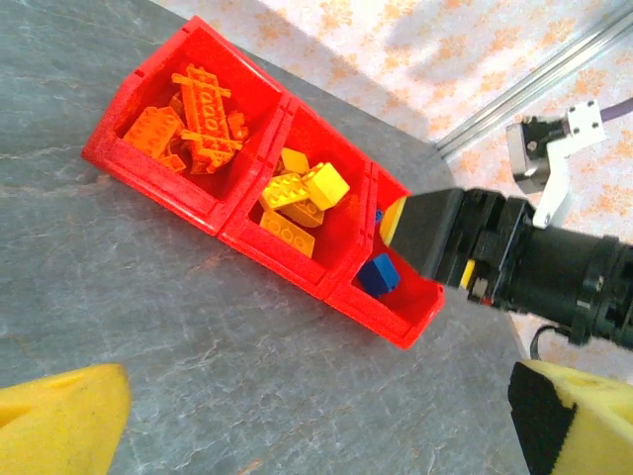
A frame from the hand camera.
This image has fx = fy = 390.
1. Depth estimate for the spot at column 475, row 442, please.
46.9 cm
2. Could you estimate how much farther the spot at column 368, row 395 is from the camera than the spot at column 186, row 364?
10.2 cm
3. Find the distance between the spot at column 328, row 89 and the camera.
68.6 cm
4. Is the spot at column 50, row 125 at a shallower depth than the spot at column 166, row 104? Write 1 for yes and 0 for no.
1
